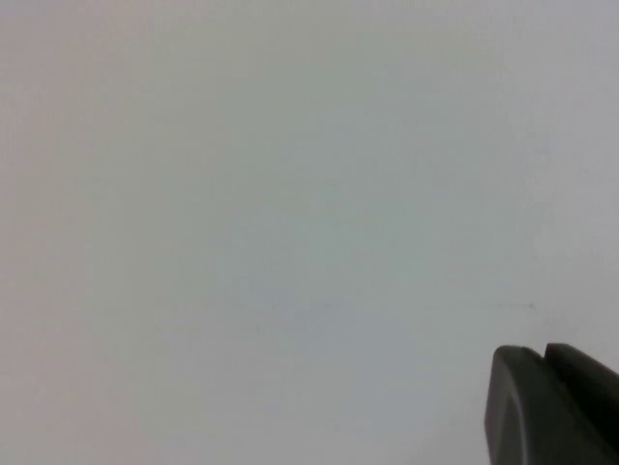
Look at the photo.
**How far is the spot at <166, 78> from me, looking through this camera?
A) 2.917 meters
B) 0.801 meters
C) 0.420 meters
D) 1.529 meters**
C)

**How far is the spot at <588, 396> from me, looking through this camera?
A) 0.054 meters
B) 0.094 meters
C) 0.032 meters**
B)

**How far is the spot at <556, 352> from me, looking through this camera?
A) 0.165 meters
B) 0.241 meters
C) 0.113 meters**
C)

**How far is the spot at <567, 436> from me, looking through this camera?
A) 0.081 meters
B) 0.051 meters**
A)

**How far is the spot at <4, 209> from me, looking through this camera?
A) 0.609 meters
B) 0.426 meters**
B)

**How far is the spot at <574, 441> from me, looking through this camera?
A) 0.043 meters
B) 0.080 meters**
B)

